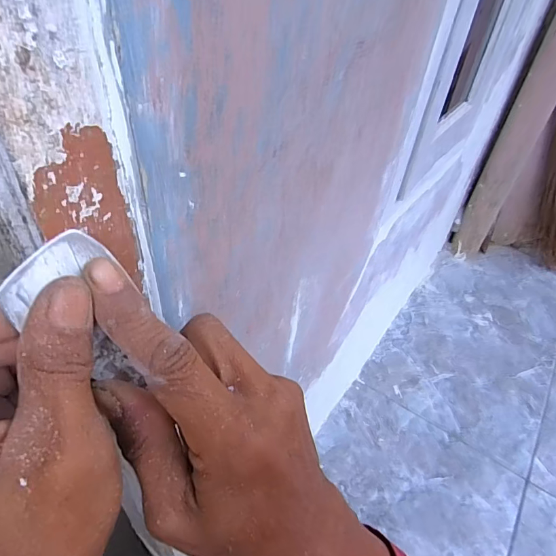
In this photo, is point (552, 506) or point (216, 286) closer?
point (216, 286)

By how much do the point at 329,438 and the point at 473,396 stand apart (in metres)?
0.361

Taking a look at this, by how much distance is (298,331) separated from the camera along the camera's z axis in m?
0.474

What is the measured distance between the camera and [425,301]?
116.6cm

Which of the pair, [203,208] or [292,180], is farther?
[292,180]

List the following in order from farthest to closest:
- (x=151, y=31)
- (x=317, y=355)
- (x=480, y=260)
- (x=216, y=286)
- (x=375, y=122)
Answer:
1. (x=480, y=260)
2. (x=317, y=355)
3. (x=375, y=122)
4. (x=216, y=286)
5. (x=151, y=31)

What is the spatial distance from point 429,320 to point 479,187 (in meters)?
0.418

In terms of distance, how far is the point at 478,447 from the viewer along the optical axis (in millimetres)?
857

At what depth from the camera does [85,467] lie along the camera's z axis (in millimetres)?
138

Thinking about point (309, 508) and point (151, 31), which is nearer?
point (151, 31)

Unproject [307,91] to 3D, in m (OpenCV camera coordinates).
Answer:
(0.019, -0.118, 0.262)

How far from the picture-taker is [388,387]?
95.0cm

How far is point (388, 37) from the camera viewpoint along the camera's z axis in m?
0.327

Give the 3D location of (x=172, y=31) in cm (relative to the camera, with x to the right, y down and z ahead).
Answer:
(-4.1, -9.5, 16.0)

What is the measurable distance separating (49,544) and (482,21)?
2.631 ft

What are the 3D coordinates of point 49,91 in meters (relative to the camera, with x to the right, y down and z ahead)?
(-0.075, -0.061, 0.136)

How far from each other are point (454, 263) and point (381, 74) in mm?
1071

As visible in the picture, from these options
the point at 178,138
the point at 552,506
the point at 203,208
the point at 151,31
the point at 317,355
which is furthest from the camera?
the point at 552,506

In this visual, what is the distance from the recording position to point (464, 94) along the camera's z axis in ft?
2.316

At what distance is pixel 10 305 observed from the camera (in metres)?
0.152

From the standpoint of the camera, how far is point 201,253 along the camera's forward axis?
0.242 meters

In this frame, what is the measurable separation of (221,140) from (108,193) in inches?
2.68

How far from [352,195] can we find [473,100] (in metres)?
0.468
